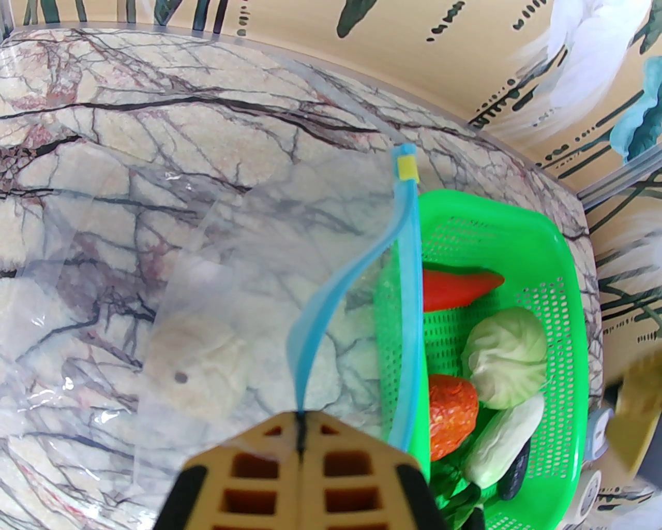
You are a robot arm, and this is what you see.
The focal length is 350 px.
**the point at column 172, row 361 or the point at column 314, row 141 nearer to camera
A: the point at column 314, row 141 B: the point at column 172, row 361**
B

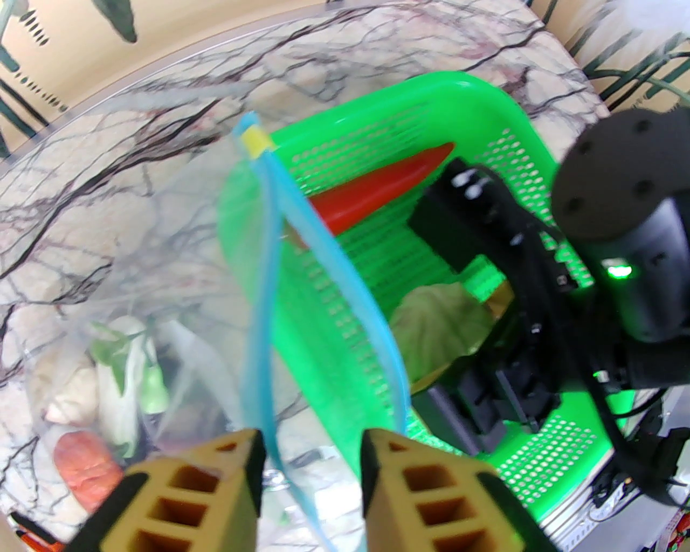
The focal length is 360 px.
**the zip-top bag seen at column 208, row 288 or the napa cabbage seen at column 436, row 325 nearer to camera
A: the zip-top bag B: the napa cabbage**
B

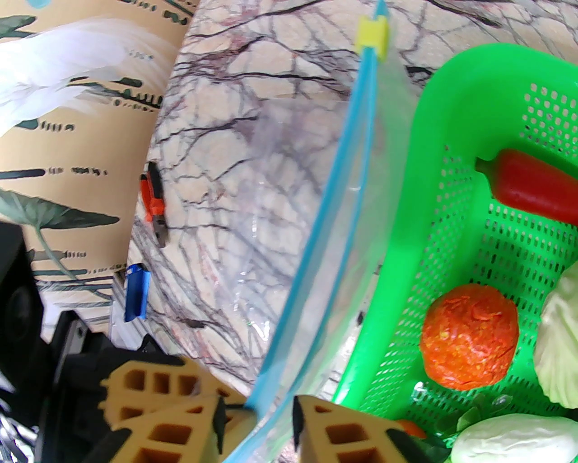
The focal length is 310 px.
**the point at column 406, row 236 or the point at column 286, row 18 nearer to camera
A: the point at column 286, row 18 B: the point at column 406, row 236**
B

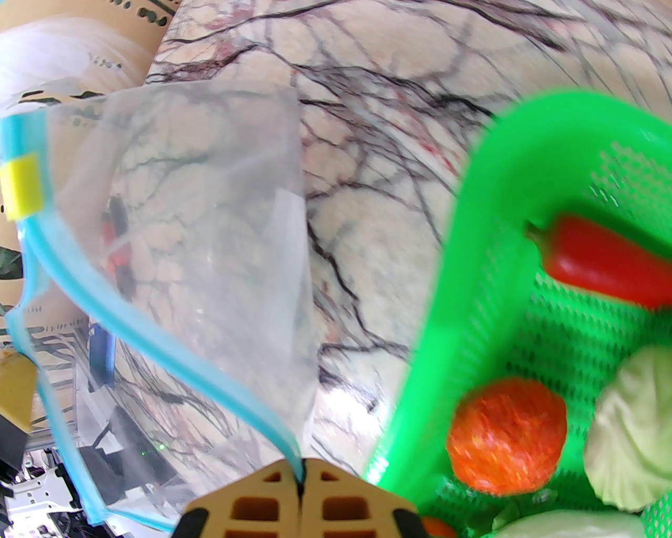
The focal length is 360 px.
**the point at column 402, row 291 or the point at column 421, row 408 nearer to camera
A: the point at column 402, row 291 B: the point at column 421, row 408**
B

